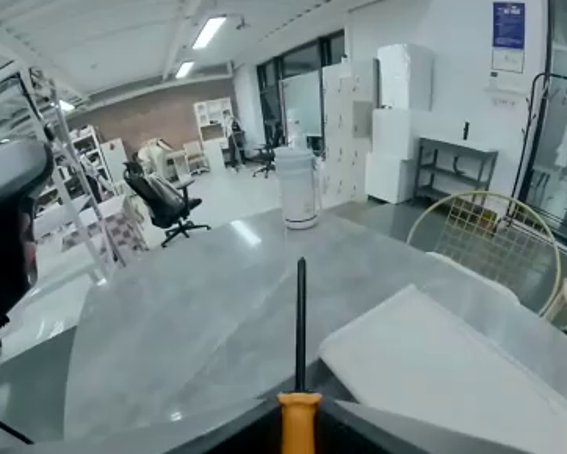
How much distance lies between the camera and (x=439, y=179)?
2388 millimetres

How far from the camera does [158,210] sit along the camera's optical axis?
2.546 meters

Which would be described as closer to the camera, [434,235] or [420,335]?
[420,335]

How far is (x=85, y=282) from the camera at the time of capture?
1.944 metres

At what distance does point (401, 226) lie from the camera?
6.875ft

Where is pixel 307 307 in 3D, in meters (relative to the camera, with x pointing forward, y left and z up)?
(0.333, -0.035, -0.118)

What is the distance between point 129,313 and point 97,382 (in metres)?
0.142

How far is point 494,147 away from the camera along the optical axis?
1792 mm

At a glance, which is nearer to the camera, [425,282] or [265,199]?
[425,282]

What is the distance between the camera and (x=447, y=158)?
2249mm

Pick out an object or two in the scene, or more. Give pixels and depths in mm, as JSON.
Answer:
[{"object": "counter", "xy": [191, 315], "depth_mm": 350}]

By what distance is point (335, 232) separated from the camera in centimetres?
53.4

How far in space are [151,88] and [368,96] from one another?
5.031 metres

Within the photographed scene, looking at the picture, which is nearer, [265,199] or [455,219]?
[455,219]

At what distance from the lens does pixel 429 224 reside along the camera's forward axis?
2042 millimetres

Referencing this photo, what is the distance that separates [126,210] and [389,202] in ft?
9.211

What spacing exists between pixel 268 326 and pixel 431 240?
1965 millimetres

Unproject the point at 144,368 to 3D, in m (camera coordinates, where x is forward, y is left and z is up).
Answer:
(0.264, 0.197, -0.184)
